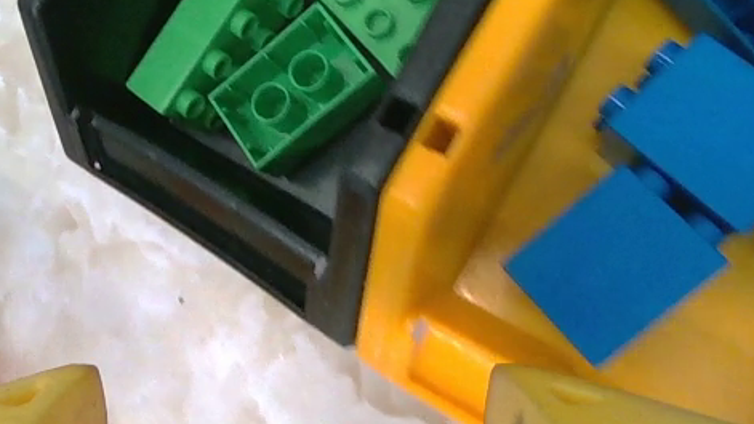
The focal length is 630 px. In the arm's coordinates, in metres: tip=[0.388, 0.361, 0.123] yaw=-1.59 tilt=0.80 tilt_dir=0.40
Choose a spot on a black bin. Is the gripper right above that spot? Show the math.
Black bin: at (196, 202)
Going straight down, the gripper lands at: (401, 368)
Error right in the image ≈ -0.059 m
Error up in the image ≈ 0.046 m
Image right, in the arm's axes = (cos(yaw), sin(yaw)) = (cos(-1.59), sin(-1.59)) = (-0.019, -1.000)
Image up, in the arm's axes = (-sin(yaw), cos(yaw)) = (1.000, -0.019)
Move = error right * image right + error up * image up = -0.059 * (-0.019, -1.000) + 0.046 * (1.000, -0.019) = (0.047, 0.058) m
Target = tip + move = (0.388, 0.361) + (0.047, 0.058) = (0.435, 0.419) m
Distance to move = sqrt(0.047^2 + 0.058^2) = 0.075 m
Lined up (within 0.02 m)? 0.075 >= 0.02, so no
